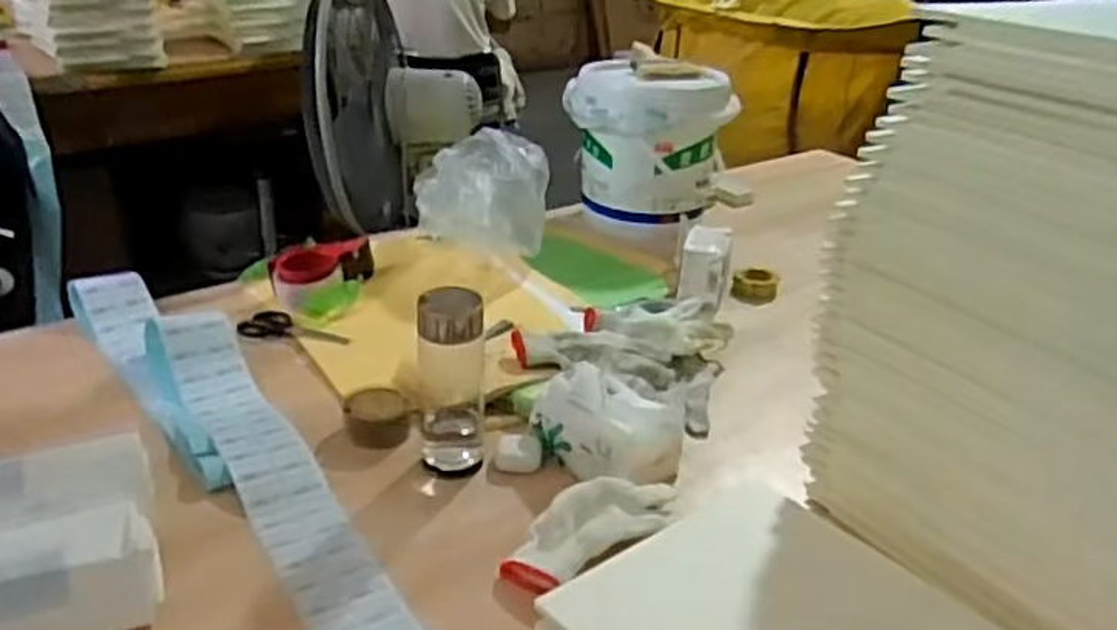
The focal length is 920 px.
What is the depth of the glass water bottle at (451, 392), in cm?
91.6
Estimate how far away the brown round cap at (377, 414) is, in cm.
99.4
